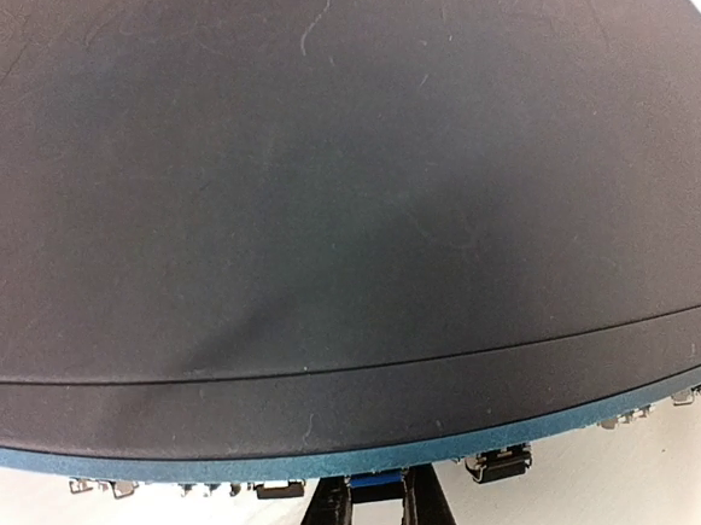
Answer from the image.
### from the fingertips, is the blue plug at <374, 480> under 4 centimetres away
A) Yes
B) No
A

